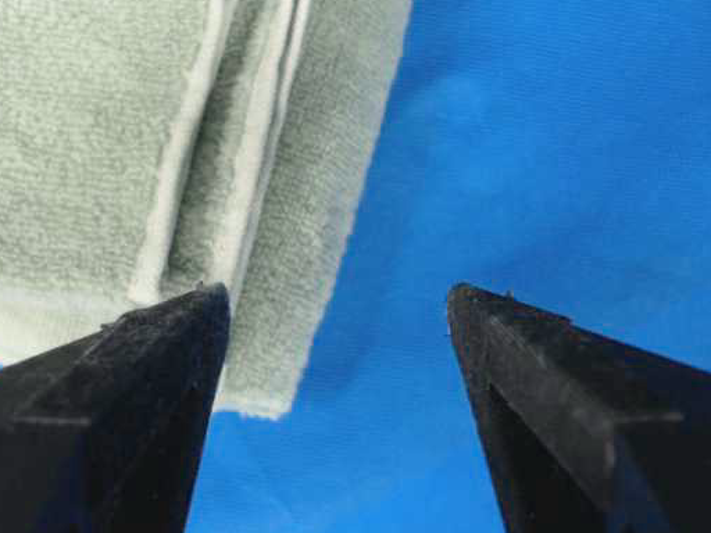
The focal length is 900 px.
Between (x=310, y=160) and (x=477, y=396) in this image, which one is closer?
(x=477, y=396)

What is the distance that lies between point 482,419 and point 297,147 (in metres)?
0.122

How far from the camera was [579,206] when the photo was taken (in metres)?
0.270

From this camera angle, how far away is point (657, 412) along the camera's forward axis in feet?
0.301

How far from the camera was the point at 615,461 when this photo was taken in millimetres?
89

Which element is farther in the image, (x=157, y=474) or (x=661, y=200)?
(x=661, y=200)

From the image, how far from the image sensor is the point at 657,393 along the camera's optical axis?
9.7cm

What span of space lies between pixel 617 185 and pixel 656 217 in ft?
0.049

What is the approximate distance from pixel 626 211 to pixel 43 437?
21.9 cm

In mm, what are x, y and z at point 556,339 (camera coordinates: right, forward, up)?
(26, 118, -9)

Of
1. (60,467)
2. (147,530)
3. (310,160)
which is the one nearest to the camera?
(60,467)

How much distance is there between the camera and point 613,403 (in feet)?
0.311

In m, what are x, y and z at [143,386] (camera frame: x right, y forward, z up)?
(-0.024, 0.102, -0.014)

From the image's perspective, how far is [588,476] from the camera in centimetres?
9.7

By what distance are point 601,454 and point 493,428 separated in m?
0.040

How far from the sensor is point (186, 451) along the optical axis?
0.128m

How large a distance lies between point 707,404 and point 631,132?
188mm

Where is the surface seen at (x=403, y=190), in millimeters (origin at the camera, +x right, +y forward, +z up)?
(14, 264, 22)

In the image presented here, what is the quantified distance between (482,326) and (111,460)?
0.063 m

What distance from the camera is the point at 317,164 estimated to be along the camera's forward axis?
24.3cm

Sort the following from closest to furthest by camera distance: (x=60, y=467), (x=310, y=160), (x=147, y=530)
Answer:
(x=60, y=467), (x=147, y=530), (x=310, y=160)

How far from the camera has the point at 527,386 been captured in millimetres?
115

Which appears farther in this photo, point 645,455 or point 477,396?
point 477,396
